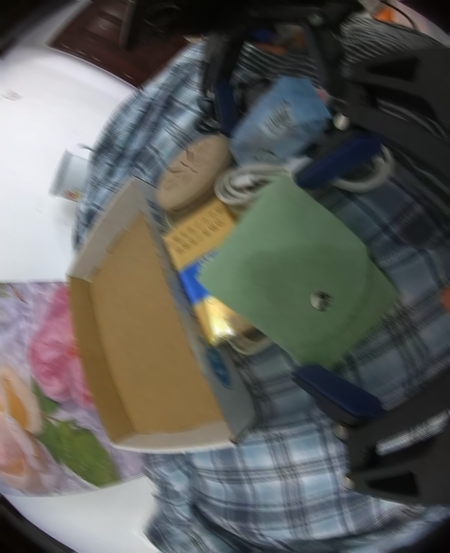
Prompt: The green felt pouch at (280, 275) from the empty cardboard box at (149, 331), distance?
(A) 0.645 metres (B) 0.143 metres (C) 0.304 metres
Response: (B) 0.143 metres

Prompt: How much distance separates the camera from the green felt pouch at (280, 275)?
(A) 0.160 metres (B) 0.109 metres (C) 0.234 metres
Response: (B) 0.109 metres

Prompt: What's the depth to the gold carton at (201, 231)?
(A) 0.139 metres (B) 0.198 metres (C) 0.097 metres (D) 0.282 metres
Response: (A) 0.139 metres

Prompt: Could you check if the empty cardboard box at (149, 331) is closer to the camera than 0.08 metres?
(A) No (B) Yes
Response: (A) No

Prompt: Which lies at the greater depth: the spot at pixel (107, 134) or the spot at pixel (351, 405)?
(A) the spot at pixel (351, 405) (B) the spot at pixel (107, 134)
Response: (B) the spot at pixel (107, 134)

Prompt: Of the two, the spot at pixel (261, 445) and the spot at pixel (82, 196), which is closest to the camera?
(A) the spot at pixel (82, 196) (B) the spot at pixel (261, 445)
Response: (B) the spot at pixel (261, 445)

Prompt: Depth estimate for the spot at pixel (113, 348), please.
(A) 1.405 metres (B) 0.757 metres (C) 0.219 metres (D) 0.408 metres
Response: (C) 0.219 metres

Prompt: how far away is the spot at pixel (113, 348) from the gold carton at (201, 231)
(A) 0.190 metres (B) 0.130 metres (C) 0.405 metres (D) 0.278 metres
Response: (A) 0.190 metres

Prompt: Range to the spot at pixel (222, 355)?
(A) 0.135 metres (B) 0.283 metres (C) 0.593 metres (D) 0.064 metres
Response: (A) 0.135 metres

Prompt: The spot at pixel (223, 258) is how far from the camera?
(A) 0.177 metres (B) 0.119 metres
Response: (B) 0.119 metres

